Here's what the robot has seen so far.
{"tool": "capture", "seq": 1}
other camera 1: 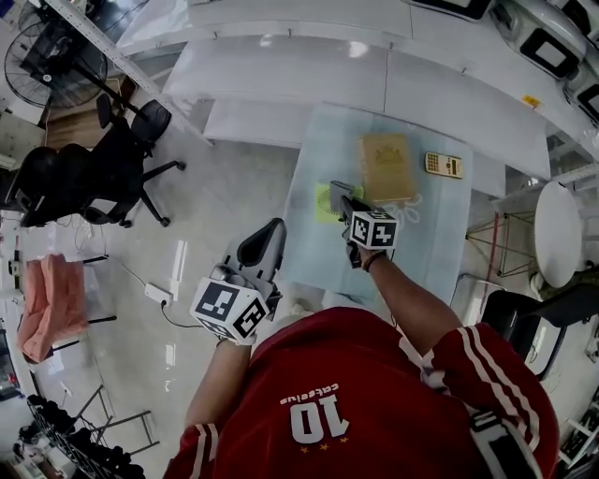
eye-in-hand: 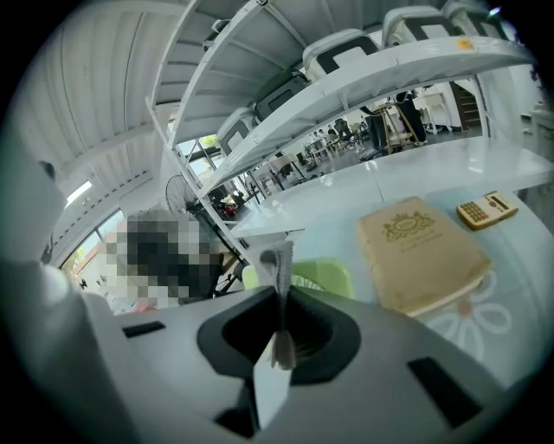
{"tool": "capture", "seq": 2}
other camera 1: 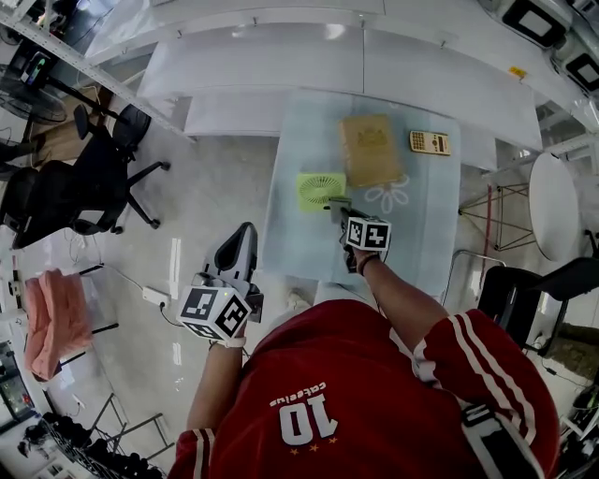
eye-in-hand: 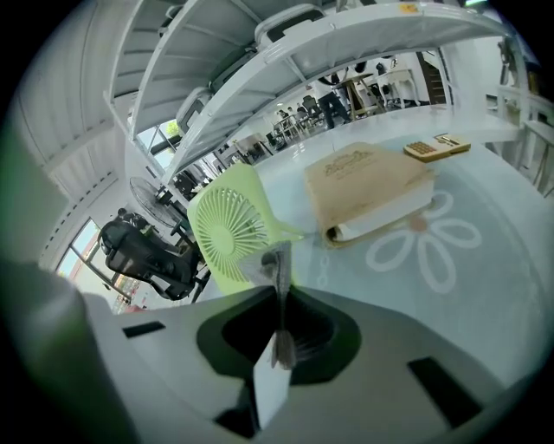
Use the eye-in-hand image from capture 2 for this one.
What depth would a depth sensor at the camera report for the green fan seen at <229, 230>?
136mm
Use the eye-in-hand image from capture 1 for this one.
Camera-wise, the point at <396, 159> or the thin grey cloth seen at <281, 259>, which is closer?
the thin grey cloth seen at <281, 259>
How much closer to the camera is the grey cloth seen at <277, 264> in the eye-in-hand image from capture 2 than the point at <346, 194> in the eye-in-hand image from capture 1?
422mm
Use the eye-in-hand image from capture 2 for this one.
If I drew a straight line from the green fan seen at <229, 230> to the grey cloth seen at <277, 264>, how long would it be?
69mm
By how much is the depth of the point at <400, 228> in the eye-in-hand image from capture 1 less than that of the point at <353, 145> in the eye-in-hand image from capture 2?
70mm
